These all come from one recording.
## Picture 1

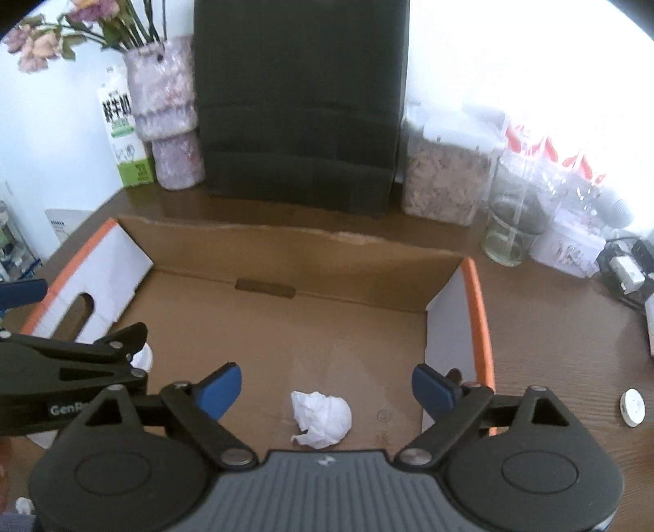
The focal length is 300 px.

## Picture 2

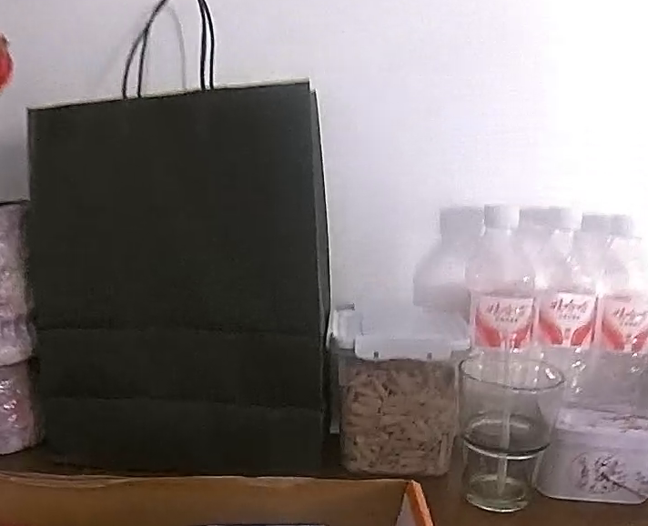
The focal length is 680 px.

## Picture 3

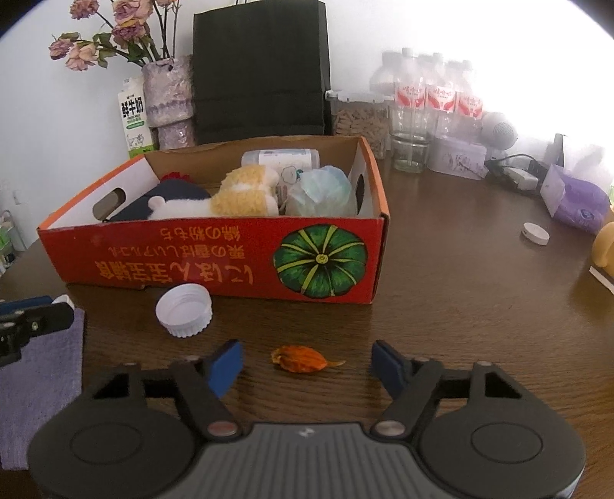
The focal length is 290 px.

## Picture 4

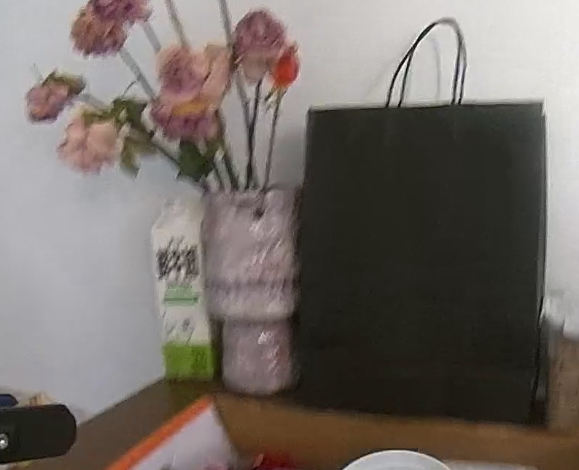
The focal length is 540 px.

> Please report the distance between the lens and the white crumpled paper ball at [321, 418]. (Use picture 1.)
17.6 cm
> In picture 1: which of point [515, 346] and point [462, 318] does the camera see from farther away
point [515, 346]
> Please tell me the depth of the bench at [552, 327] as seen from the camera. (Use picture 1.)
24.8 cm
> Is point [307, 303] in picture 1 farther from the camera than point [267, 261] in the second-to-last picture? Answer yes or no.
yes
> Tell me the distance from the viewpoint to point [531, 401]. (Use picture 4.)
47.5 cm
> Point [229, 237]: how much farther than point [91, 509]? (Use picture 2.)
13.3 cm
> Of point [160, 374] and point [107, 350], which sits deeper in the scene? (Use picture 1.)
point [160, 374]
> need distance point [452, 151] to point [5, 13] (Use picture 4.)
103.2 cm
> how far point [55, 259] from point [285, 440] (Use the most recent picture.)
72.3 cm
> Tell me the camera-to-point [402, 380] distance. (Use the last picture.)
53.6 cm
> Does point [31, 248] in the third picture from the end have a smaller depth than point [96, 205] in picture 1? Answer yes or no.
yes
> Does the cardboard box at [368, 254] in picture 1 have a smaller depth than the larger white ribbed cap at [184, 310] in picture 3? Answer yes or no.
no
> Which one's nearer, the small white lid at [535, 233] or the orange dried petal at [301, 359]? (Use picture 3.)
the orange dried petal
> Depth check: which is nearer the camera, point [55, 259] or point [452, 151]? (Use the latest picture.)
point [452, 151]
